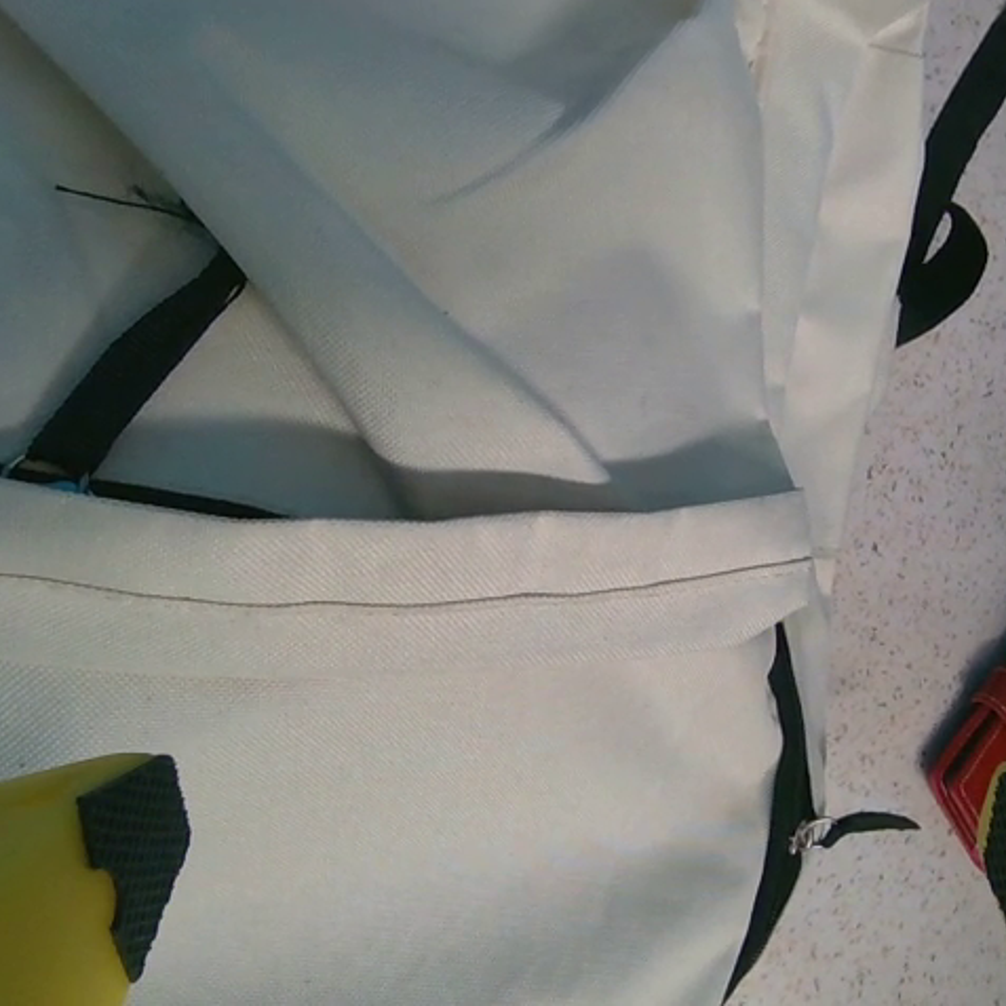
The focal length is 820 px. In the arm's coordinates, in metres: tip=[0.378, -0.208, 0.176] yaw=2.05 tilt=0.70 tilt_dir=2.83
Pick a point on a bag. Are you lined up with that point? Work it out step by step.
Bag: at (389, 368)
Going straight down, the gripper lands at: (369, 669)
Error right in the picture ≈ 0.000 m
Error up in the picture ≈ 0.059 m
Picture right, in the arm's axes = (cos(yaw), sin(yaw)) = (cos(2.05), sin(2.05)) = (-0.461, 0.887)
Picture up, in the arm's axes = (-sin(yaw), cos(yaw)) = (-0.887, -0.461)
Move = error right · picture right + error up · picture up = 0.000 · (-0.461, 0.887) + 0.059 · (-0.887, -0.461) = (-0.052, -0.027) m
New position = tip + move = (0.378, -0.208) + (-0.052, -0.027) = (0.326, -0.235) m
Distance to move = √((-0.052)² + (-0.027)²) = 0.059 m
Lined up (within 0.02 m)? 0.059 ≥ 0.02, so no
